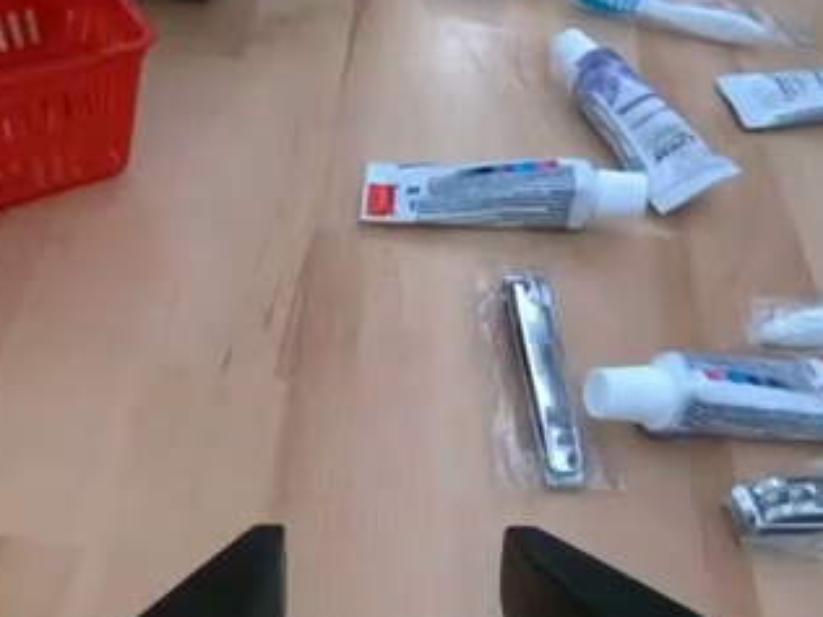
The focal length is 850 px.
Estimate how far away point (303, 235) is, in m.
0.31
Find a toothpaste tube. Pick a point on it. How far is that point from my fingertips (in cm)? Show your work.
Where the fingertips would meet: pixel (400, 572), depth: about 11.0 cm
Toothpaste tube: pixel (519, 193), depth: about 30.5 cm
Forward = object depth - fingertip depth = 30.5 - 11.0 = 19.5 cm
Right of the fingertips: about 6.1 cm
Down from the fingertips: about -10.3 cm
Distance = sqrt(forward^2 + right^2 + down^2) = sqrt(19.5^2 + 6.1^2 + (-10.3)^2) = 22.9 cm
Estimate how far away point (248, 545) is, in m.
0.10
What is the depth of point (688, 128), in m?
0.33
